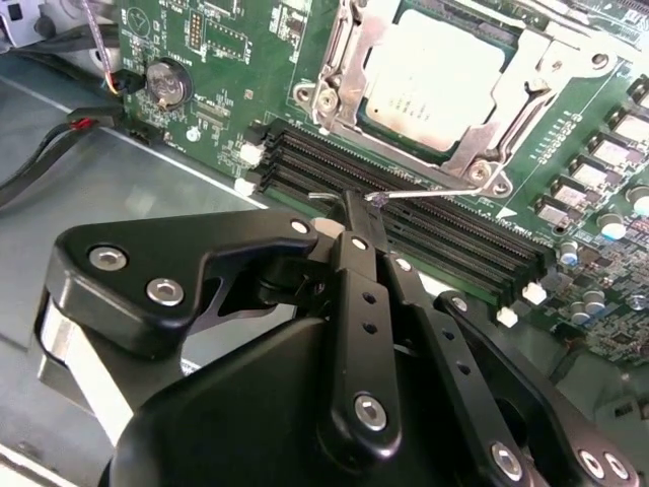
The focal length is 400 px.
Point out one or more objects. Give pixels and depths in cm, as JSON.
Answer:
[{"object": "green motherboard", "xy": [227, 61], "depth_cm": 17.9}, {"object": "thin shiny metal cpu cover", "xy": [513, 85], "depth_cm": 13.9}, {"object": "thin metal locking lever", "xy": [427, 192], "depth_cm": 18.0}, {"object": "dull silver-grey square cpu", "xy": [434, 81], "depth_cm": 14.6}]

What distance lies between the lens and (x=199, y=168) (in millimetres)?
221

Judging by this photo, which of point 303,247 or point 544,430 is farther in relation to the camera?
point 303,247

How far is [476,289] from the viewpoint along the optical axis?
0.209 metres

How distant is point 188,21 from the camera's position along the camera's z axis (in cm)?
17.4

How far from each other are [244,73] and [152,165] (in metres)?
0.075

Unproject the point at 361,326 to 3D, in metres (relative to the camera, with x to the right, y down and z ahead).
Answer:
(0.008, 0.017, 0.082)

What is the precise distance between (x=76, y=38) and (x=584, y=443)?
276mm

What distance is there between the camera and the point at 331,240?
0.125 m

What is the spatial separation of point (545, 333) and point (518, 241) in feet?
0.216

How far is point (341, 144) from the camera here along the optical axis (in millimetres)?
185

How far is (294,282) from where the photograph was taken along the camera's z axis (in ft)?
0.367

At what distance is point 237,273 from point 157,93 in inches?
5.51

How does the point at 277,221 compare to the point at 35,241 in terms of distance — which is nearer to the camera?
the point at 277,221

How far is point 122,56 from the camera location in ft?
0.650

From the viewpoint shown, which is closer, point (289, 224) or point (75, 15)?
point (289, 224)

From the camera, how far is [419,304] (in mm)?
105

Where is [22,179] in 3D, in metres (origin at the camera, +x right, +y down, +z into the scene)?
(-0.132, -0.027, 0.174)
